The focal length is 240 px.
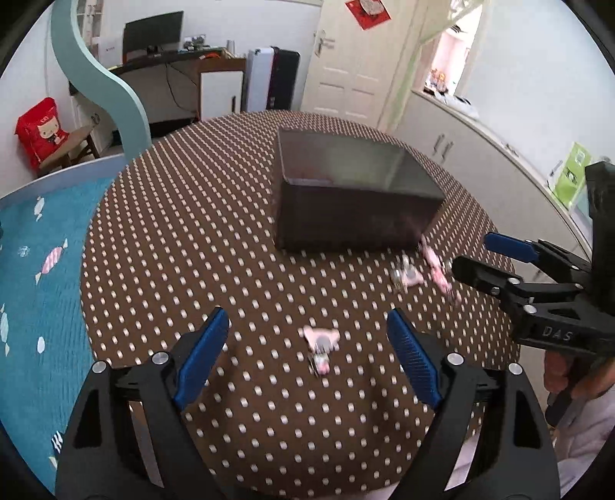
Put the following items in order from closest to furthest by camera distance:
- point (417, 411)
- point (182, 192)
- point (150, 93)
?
point (417, 411) → point (182, 192) → point (150, 93)

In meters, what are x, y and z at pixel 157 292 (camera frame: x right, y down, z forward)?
(-0.110, 0.032, 0.145)

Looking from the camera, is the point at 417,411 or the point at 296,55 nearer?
the point at 417,411

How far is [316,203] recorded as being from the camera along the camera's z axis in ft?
0.52

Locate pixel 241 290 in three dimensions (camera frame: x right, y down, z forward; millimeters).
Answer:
(-47, 30, 162)

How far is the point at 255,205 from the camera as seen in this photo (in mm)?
224

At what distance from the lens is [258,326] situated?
0.482 feet

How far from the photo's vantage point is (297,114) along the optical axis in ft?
1.39

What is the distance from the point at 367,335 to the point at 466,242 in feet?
0.65

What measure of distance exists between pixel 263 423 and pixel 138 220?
0.659 feet

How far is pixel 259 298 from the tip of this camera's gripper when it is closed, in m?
0.04

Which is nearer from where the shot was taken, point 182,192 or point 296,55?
point 182,192

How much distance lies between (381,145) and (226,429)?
0.907 feet

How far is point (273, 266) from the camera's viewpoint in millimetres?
180

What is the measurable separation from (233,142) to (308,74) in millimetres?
1874

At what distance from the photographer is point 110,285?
0.453 feet

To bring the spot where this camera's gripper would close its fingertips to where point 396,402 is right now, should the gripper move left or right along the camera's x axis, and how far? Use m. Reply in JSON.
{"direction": "right", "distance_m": 0.059}

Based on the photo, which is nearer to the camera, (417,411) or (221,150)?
(417,411)

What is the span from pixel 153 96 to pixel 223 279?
2244mm

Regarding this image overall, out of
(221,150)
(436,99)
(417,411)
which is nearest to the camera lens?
(417,411)

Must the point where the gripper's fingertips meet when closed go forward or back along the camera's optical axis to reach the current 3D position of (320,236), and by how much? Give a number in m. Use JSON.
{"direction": "forward", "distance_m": 0.056}

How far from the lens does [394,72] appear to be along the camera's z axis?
1669 millimetres

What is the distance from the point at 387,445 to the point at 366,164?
10.15 inches

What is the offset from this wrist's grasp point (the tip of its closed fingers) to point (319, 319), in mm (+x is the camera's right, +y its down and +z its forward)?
(8, 14, 28)

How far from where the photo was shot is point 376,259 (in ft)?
0.67

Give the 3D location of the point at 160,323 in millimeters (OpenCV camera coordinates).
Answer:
(-100, 51, 131)

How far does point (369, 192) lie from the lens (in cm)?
15.8
